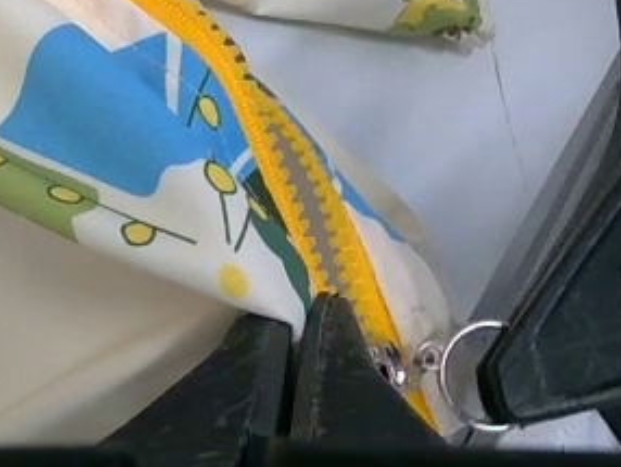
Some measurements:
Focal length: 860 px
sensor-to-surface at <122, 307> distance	0.143m
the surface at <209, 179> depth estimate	0.138m
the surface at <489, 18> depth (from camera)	0.506m
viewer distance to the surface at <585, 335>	0.151m
